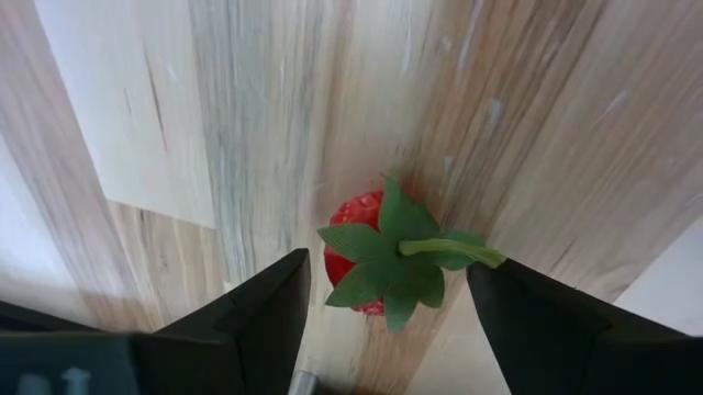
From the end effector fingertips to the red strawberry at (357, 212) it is 27 millimeters.
